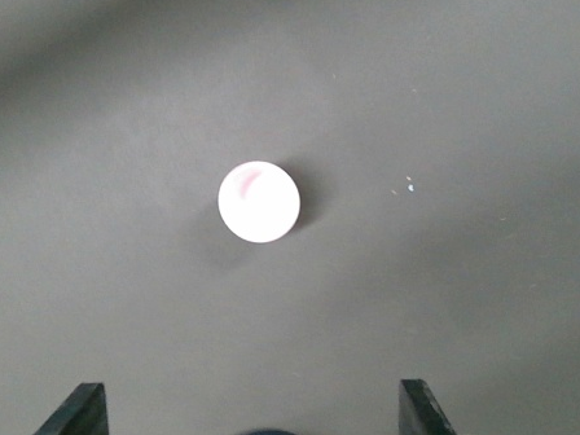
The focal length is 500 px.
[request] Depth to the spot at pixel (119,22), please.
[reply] 53.2 cm
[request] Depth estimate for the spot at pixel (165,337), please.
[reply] 58.4 cm
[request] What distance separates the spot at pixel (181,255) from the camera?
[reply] 57.0 cm
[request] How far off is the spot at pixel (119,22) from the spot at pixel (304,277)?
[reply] 34.2 cm
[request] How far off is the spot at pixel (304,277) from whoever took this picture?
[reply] 57.4 cm
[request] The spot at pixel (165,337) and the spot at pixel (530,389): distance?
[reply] 43.7 cm
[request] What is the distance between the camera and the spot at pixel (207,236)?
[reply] 56.7 cm
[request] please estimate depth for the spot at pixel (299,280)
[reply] 57.4 cm
